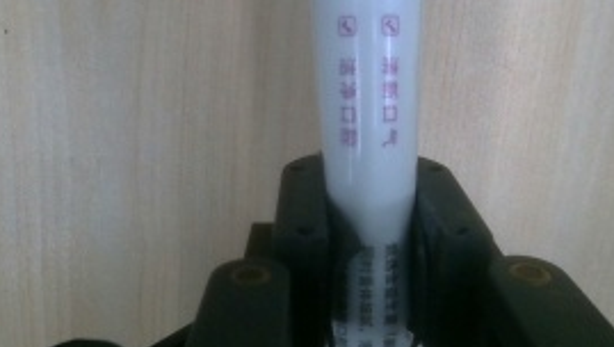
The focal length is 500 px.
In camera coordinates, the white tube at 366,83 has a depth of 7 centimeters.
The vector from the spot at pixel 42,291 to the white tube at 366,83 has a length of 15 centimeters.
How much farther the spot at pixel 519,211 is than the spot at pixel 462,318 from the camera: 8 centimeters.
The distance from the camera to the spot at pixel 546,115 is 14 centimeters.
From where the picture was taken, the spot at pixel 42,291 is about 17 centimeters away.
